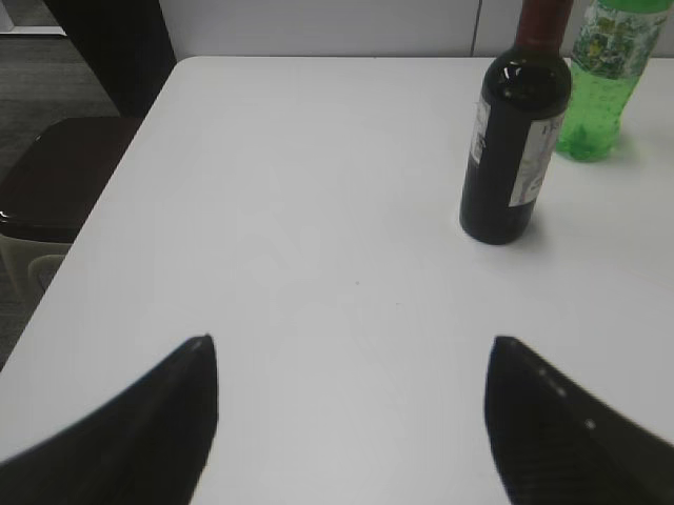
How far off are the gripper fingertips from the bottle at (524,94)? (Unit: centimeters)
27.3
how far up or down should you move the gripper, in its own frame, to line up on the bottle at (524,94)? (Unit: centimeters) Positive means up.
4.1
